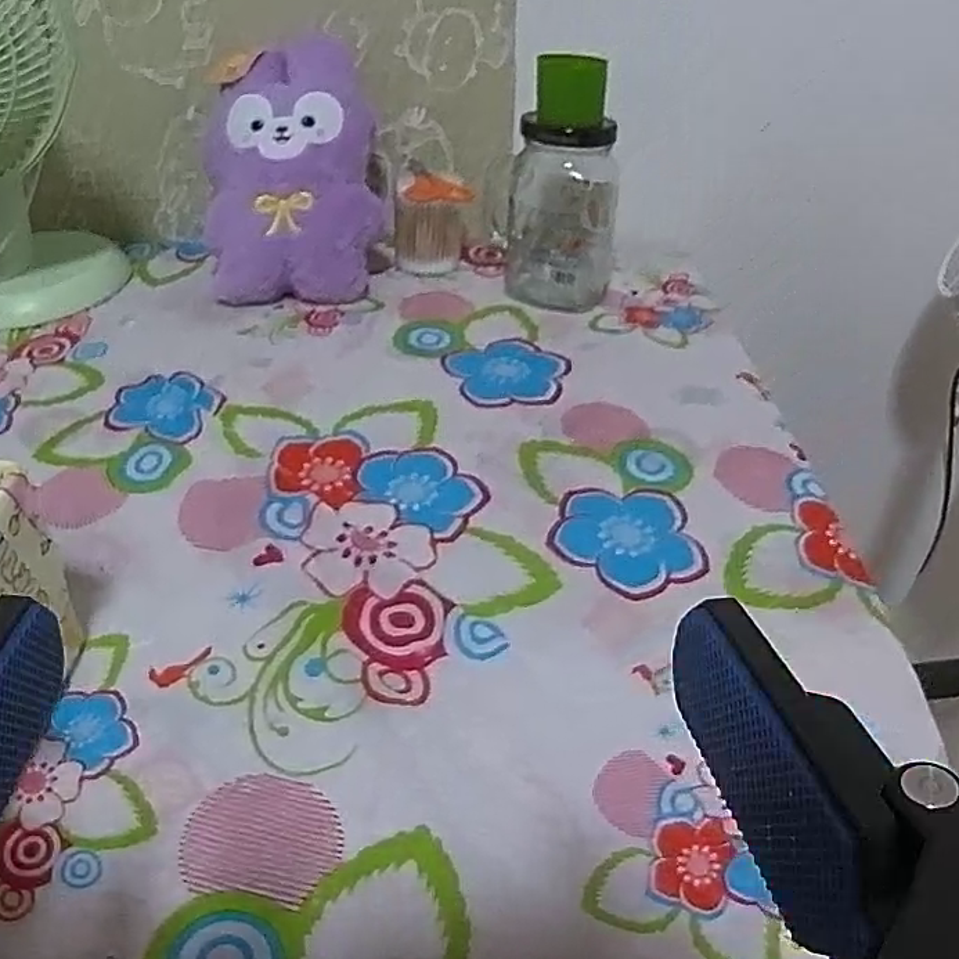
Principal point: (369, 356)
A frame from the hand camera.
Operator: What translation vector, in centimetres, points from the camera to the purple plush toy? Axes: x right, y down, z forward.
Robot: -5.5, -11.4, 62.8
